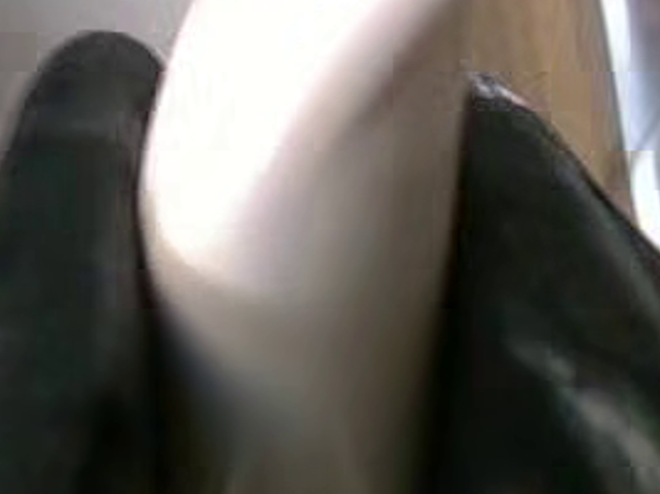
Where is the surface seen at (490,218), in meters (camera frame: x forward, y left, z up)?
(0.066, -0.010, 0.002)

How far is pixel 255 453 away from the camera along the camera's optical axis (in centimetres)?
6.7

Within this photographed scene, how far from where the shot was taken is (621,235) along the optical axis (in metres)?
0.066

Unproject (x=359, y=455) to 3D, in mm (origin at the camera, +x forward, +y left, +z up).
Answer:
(69, -2, -13)

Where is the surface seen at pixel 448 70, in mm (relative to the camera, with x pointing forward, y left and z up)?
(58, -7, 10)

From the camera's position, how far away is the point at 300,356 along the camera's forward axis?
2.48 inches

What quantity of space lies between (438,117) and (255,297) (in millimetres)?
15

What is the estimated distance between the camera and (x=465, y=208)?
0.067 m

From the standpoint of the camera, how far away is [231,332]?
6.2cm

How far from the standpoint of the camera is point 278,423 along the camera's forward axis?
0.216ft

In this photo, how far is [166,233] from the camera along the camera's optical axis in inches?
2.41

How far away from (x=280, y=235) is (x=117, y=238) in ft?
0.035

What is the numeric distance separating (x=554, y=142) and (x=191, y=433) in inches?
1.27

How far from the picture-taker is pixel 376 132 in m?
0.057

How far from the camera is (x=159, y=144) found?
0.202ft
